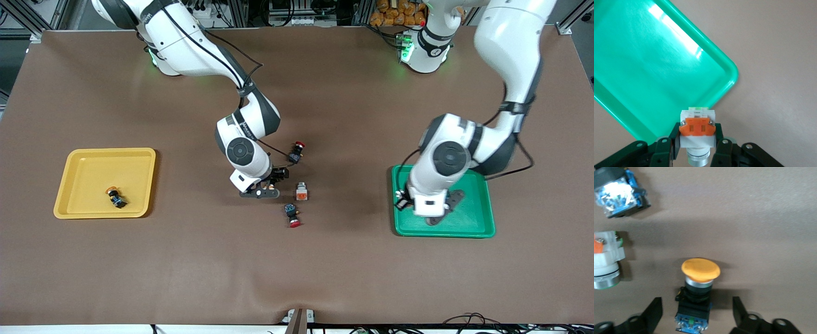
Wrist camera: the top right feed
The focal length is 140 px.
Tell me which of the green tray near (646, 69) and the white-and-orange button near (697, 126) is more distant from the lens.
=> The green tray.
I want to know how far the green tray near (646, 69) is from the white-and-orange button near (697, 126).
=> 8.3 inches or so.
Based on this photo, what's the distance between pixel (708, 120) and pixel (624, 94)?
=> ~9.9 inches
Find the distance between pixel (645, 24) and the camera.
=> That's 11.0 inches.
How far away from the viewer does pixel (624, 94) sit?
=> The camera is 11.9 inches from pixel (624, 94).
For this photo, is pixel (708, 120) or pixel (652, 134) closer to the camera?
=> It's pixel (708, 120).
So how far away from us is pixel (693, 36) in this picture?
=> Depth: 10.4 inches.
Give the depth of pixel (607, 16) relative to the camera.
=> Pixel (607, 16) sits about 11.1 inches away.
